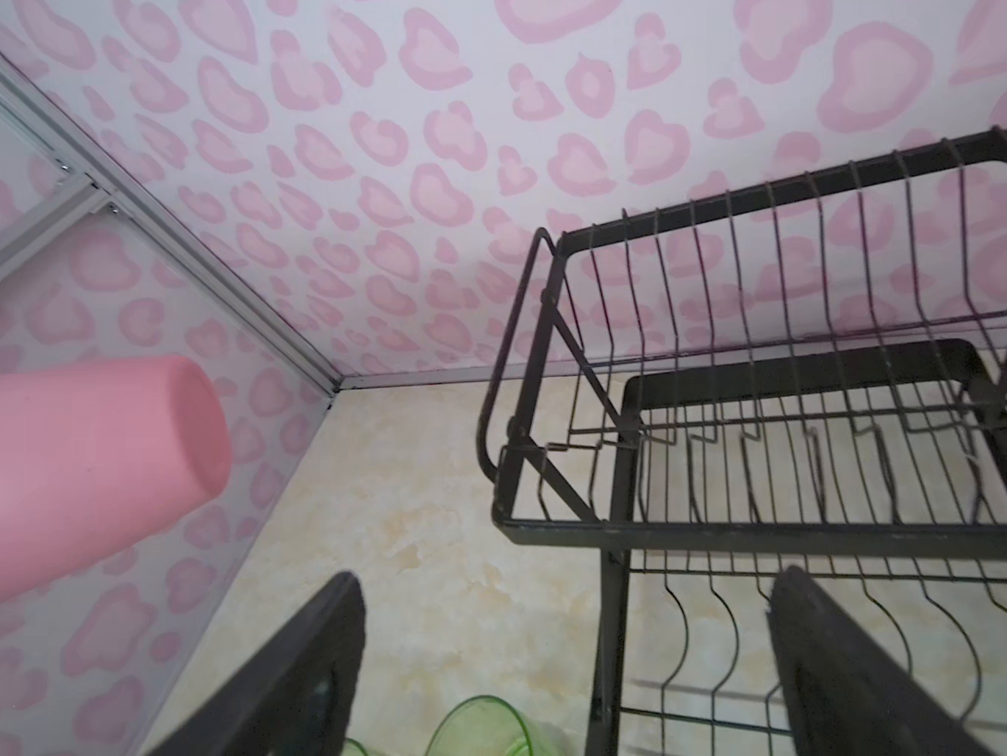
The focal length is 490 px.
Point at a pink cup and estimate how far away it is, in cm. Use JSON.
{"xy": [23, 472], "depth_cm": 16.6}
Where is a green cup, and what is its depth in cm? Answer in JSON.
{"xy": [484, 726], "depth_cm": 34.7}
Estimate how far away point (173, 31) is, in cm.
45.6
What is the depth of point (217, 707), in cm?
6.3
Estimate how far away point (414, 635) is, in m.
0.485
